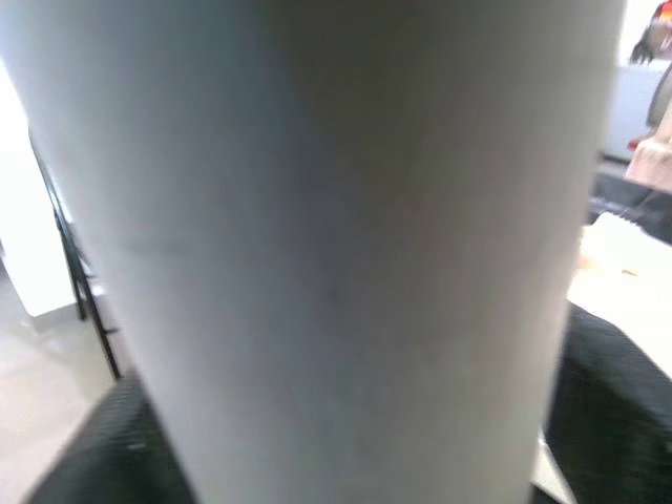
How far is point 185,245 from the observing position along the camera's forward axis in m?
0.06

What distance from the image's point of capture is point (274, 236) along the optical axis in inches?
2.11

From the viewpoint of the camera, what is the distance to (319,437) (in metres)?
0.06

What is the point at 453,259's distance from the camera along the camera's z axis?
2.12 inches

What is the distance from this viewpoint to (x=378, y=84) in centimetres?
4.9

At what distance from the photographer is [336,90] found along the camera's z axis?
0.05 meters

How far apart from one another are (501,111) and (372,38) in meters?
0.02

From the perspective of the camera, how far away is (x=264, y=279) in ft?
0.18

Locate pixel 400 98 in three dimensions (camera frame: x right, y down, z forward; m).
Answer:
(0.008, -0.017, 0.050)

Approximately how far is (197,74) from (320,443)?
0.172 feet

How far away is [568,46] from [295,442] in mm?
64

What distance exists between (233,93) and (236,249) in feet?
0.06

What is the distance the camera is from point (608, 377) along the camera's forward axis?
0.06m

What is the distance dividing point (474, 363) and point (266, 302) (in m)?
0.03

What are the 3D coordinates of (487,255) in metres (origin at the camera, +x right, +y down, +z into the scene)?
(0.020, 0.001, 0.054)

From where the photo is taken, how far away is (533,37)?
5.0cm

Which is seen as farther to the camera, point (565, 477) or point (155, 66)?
point (565, 477)

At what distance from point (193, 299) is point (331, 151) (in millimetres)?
27

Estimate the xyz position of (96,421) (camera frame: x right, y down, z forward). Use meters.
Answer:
(-0.035, 0.026, 0.063)
